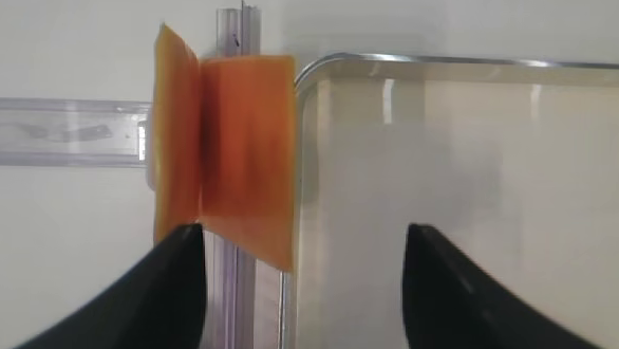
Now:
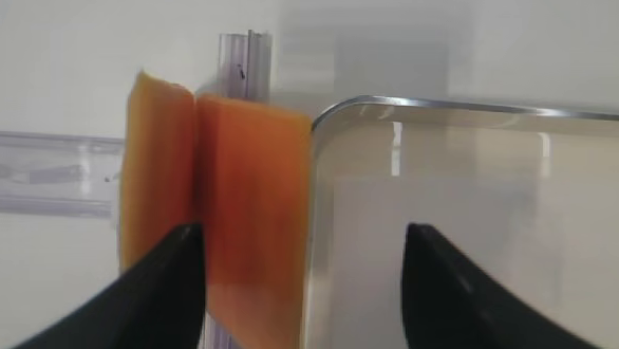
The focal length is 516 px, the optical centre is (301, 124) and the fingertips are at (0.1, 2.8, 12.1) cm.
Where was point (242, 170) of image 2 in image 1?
[240, 118]
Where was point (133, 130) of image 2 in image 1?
[160, 74]
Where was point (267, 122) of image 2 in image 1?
[259, 69]
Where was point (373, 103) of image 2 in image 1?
[355, 59]
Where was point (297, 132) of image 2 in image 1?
[284, 72]
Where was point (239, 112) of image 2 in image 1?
[235, 66]
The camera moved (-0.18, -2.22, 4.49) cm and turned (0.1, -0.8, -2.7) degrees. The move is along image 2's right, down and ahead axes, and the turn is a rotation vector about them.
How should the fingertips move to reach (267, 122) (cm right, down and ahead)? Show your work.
Match in image 1: (259, 69)
Lens distortion: small
With the camera's turn undone = (259, 69) rotated by (-0.1, 0.8, 2.7) degrees = (269, 68)
Disparity in y = 68 - 122 = -54 px
Pixels from centre = 68 - 124 = -56 px
Depth = (focal length · move down - pixels from centre · move ahead) / disparity = (516 · (-2.22) - (-56) · 4.49) / (-54) = (-1145.52 - (-251.44)) / (-54) = -894.08 / (-54) = 16.6 cm
Right of the camera = (x - centre x) · depth / focal length = (267 - 301) · 16.6 / 516 = -1.1 cm
Down from the camera = (y - centre y) · depth / focal length = (122 - 124) · 16.6 / 516 = -0.1 cm
Offset = (right, down, depth) - fingertips = (-1.1, -0.1, 16.6) - (0.1, 2.8, 12.1) = (-1.2, -2.9, 4.5) cm
Between the fingers? no
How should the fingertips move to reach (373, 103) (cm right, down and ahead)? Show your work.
Match in image 1: (355, 59)
Lens distortion: small
With the camera's turn undone = (355, 59) rotated by (-0.1, 0.8, 2.7) degrees = (365, 63)
Disparity in y = 63 - 103 = -40 px
Pixels from centre = 63 - 124 = -61 px
Depth = (focal length · move down - pixels from centre · move ahead) / disparity = (516 · (-2.22) - (-61) · 4.49) / (-40) = (-1145.52 - (-273.89)) / (-40) = -871.63 / (-40) = 21.8 cm
Right of the camera = (x - centre x) · depth / focal length = (373 - 301) · 21.8 / 516 = 3.0 cm
Down from the camera = (y - centre y) · depth / focal length = (103 - 124) · 21.8 / 516 = -0.9 cm
Offset = (right, down, depth) - fingertips = (3.0, -0.9, 21.8) - (0.1, 2.8, 12.1) = (2.9, -3.7, 9.7) cm
Between the fingers? no
